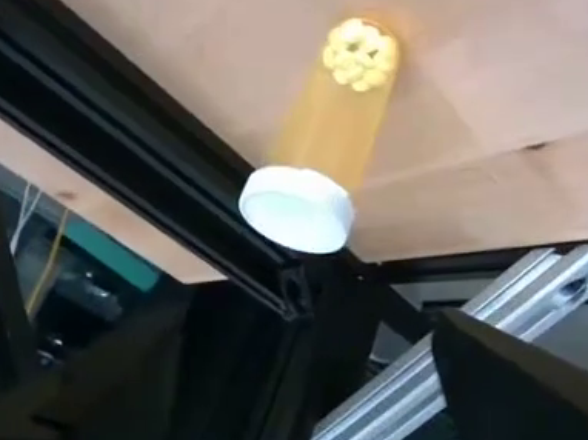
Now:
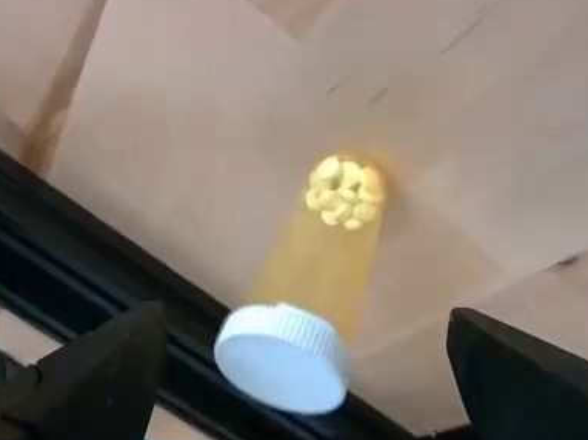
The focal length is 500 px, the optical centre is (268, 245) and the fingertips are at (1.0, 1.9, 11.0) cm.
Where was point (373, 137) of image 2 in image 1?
[398, 3]
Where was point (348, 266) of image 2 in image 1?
[355, 128]
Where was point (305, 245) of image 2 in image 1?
[319, 102]
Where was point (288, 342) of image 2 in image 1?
[308, 202]
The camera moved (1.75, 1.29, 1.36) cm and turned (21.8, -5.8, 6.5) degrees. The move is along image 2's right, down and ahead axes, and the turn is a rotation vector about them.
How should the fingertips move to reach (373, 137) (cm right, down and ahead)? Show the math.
Match in image 1: (398, 3)
Lens distortion: small
Corrected for the turn = (398, 3) rotated by (-21.8, 5.8, -6.5) degrees = (421, 192)
Shift in y = 192 − 137 = 55 px
Pixels from centre = 192 − 245 = -53 px
Depth = (focal length × move down − pixels from centre × move ahead) ÷ shift = (500 × 1.29 − (-53) × 1.36) ÷ 55 = (645 − (-72.08)) ÷ 55 = 717.08 ÷ 55 = 13.0 cm
Right of the camera = (x − centre x) × depth ÷ focal length = (373 − 268) × 13.0 ÷ 500 = 2.7 cm
Down from the camera = (y − centre y) × depth ÷ focal length = (137 − 245) × 13.0 ÷ 500 = -2.8 cm
Offset = (right, down, depth) − fingertips = (2.7, -2.8, 13.0) − (1.0, 1.9, 11.0) = (1.7, -4.7, 2.0) cm
Is that point where the fingertips would close? no
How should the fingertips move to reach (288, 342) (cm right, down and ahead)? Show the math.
Match in image 1: (308, 202)
Lens distortion: small
Corrected for the turn = (308, 202) rotated by (-21.8, 5.8, -6.5) degrees = (369, 390)
Shift in x = 369 − 288 = 81 px
Pixels from centre = 369 − 268 = 101 px
Depth = (focal length × move right − pixels from centre × move ahead) ÷ shift = (500 × 1.75 − 101 × 1.36) ÷ 81 = (875 − 137.36) ÷ 81 = 737.64 ÷ 81 = 9.1 cm
Right of the camera = (x − centre x) × depth ÷ focal length = (288 − 268) × 9.1 ÷ 500 = 0.4 cm
Down from the camera = (y − centre y) × depth ÷ focal length = (342 − 245) × 9.1 ÷ 500 = 1.8 cm
Offset = (right, down, depth) − fingertips = (0.4, 1.8, 9.1) − (1.0, 1.9, 11.0) = (-0.6, -0.1, -1.9) cm
Is that point where the fingertips would close? yes
